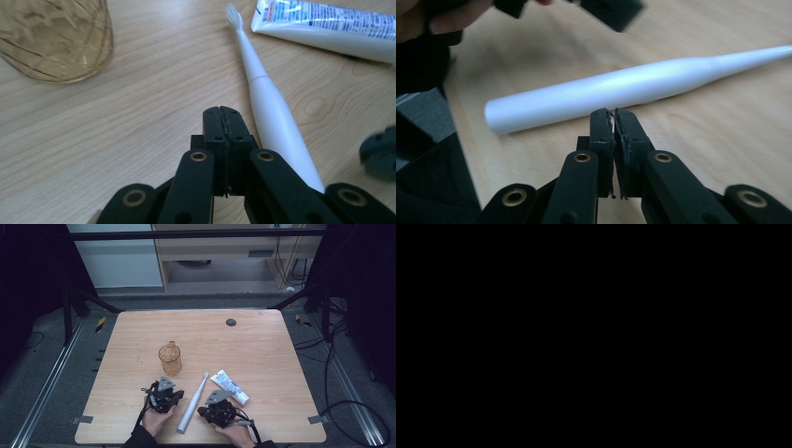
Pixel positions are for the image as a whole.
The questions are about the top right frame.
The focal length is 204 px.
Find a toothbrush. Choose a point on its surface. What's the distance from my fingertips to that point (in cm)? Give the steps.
Where the fingertips would meet: pixel (609, 123), depth ≈ 11.2 cm
Toothbrush: pixel (606, 91), depth ≈ 13.1 cm
Ahead = object depth - fingertip depth = 13.1 - 11.2 = 1.9 cm
Right of the fingertips ≈ 0.0 cm
Down from the fingertips ≈ -2.0 cm
Distance = √(ahead² + right² + down²) = √(1.9² + 0.0² + (-2.0)²) = 2.8 cm
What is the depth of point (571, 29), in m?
0.195
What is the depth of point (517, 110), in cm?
13.1
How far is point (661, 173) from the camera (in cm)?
6.1
